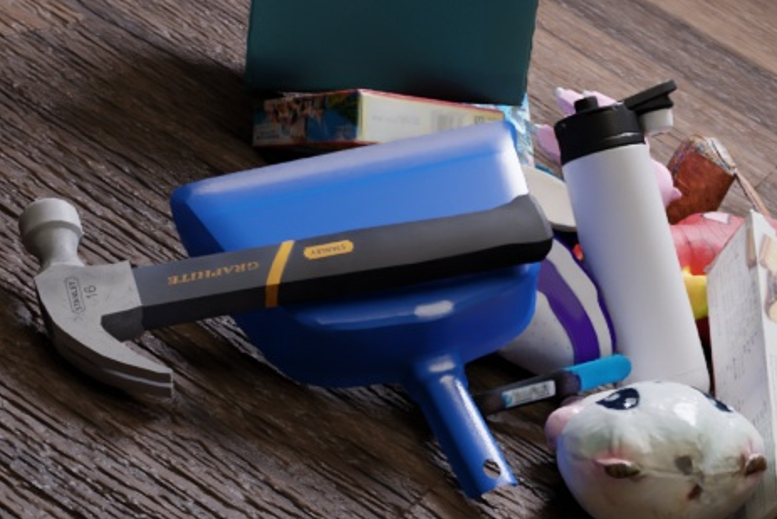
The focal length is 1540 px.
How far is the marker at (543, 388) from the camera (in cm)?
104.6
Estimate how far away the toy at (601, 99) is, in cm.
142.8
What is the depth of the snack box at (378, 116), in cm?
120.8
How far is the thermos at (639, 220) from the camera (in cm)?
111.3
